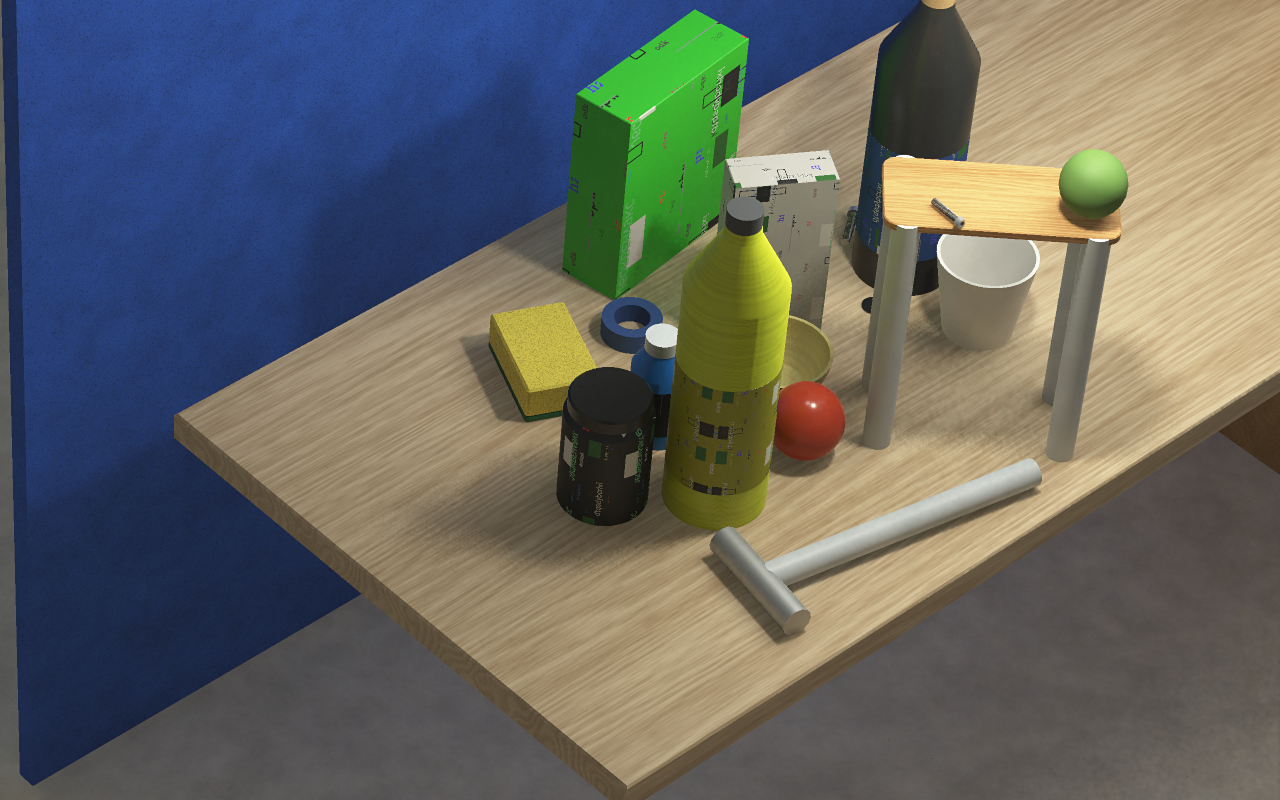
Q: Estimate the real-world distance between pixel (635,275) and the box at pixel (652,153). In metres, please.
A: 0.13 m
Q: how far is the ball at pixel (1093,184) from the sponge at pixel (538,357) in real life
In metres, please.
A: 0.51 m
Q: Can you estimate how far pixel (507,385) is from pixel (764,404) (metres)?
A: 0.29 m
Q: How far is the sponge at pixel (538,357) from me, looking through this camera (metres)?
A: 4.05 m
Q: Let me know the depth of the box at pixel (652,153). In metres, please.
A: 4.09 m
